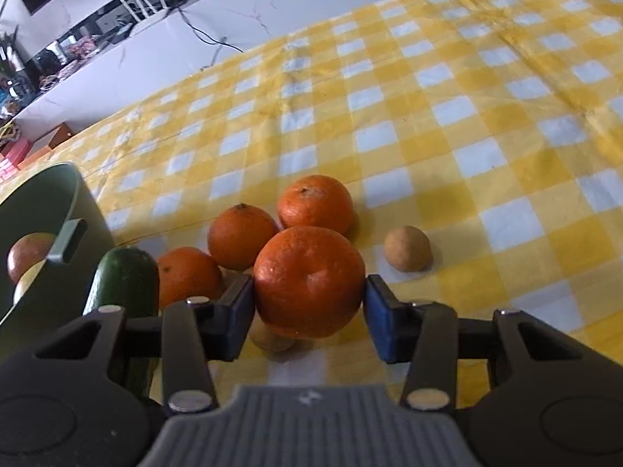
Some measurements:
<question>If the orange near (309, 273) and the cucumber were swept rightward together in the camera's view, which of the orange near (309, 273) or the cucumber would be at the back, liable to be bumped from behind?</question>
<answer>The cucumber.</answer>
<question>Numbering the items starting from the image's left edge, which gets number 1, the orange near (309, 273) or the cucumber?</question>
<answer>The cucumber.</answer>
